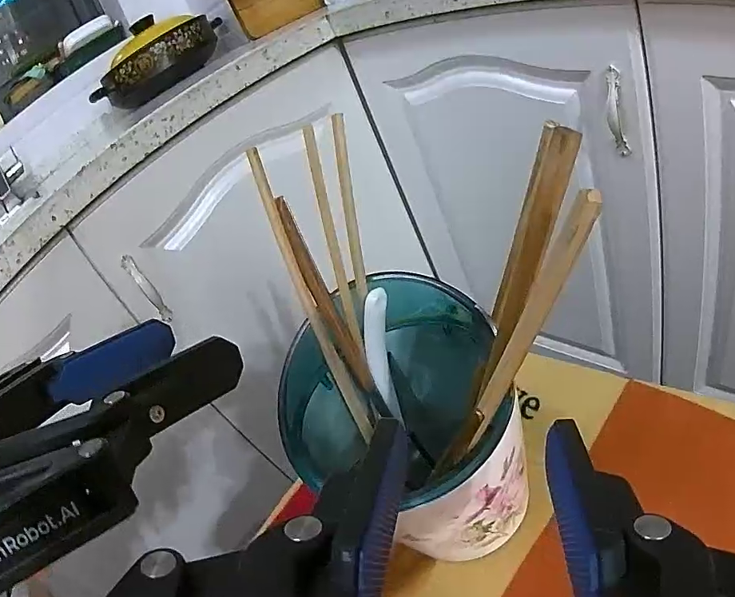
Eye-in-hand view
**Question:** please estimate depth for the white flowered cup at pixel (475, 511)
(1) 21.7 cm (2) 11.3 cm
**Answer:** (1) 21.7 cm

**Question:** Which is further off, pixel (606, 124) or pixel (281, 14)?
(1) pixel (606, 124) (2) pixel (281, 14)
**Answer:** (2) pixel (281, 14)

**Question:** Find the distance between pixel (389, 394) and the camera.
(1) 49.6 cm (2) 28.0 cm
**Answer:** (2) 28.0 cm

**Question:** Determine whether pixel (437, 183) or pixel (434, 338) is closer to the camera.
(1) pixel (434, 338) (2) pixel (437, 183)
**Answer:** (1) pixel (434, 338)

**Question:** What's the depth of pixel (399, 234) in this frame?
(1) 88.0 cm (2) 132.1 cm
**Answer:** (1) 88.0 cm

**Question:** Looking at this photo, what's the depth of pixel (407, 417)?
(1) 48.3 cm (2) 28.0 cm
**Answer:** (2) 28.0 cm

